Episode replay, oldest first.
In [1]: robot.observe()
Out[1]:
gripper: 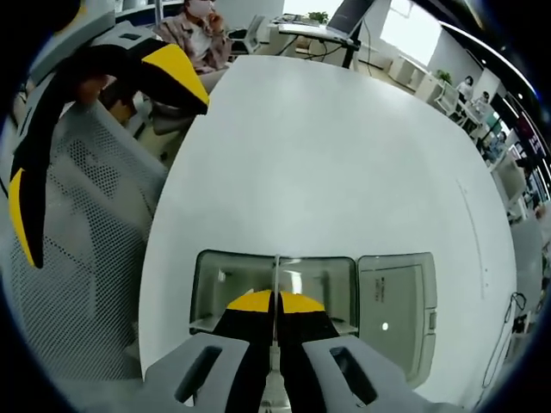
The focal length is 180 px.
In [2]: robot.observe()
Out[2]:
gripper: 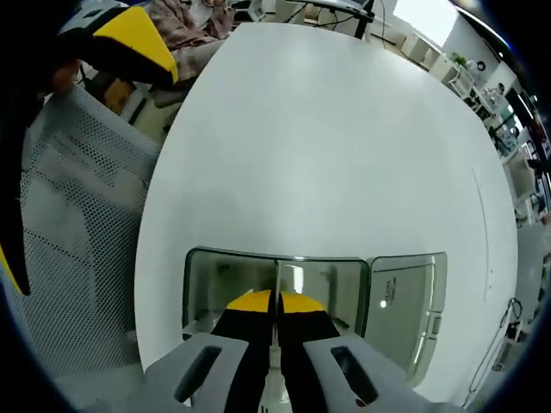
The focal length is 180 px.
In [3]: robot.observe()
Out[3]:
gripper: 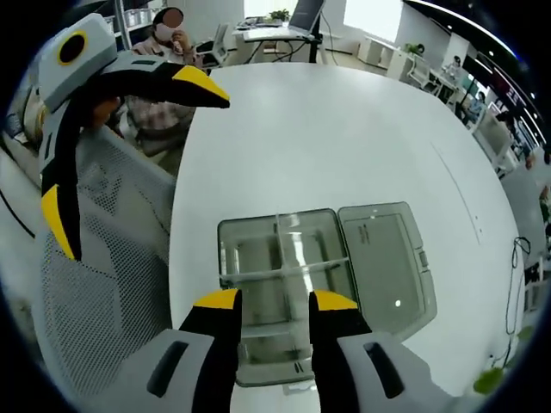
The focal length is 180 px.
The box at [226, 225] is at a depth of 16.7 cm.
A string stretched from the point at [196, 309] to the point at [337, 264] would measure 14.1 cm.
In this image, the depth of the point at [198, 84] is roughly 9.2 cm.
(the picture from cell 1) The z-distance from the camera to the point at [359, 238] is 18.2 cm.
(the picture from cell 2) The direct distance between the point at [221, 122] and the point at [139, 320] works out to 23.3 cm.
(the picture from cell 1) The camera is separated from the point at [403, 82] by 254.4 cm.
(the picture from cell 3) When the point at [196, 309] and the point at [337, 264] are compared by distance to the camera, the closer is the point at [196, 309].
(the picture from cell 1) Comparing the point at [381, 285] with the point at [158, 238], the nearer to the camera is the point at [381, 285].
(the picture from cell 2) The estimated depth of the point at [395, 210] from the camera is 16.5 cm.
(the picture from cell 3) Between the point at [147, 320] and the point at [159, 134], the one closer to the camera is the point at [147, 320].
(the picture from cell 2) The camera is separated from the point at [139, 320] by 11.6 cm.
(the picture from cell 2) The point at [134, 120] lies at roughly 109.2 cm from the camera.
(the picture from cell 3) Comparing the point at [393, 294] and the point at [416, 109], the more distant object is the point at [416, 109].
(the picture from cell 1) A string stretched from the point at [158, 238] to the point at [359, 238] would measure 21.6 cm.
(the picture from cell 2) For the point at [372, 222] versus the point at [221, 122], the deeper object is the point at [221, 122].
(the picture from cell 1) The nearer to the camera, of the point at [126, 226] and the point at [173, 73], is the point at [173, 73].
